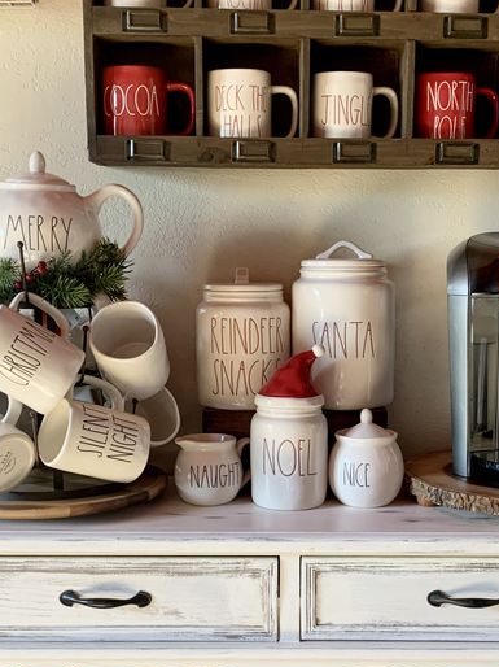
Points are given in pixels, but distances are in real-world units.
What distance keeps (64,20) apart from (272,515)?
77 cm

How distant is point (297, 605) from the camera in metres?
1.24

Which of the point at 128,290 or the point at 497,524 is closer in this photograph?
the point at 497,524

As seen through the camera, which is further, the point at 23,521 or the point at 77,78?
the point at 77,78

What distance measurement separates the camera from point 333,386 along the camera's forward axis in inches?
56.7

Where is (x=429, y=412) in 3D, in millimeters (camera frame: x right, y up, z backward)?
(275, -119, -1594)

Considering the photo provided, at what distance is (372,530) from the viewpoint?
4.03 ft

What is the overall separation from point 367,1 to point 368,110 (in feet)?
0.45

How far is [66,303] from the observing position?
1.32 m

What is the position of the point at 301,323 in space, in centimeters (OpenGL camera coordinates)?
(7, 1, -146)

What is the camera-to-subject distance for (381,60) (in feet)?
5.09

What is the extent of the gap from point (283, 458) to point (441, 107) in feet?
1.74

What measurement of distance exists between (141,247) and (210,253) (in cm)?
10

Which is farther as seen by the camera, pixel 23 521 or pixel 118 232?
pixel 118 232

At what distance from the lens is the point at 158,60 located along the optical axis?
60.9 inches

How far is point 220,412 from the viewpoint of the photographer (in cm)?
147

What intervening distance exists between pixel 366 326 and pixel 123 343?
0.33 m

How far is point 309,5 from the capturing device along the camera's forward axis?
4.73 ft

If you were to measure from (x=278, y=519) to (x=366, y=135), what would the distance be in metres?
0.54

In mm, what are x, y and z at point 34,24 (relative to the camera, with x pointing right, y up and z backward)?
(-303, 433, -1551)

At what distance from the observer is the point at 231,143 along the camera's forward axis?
4.70ft
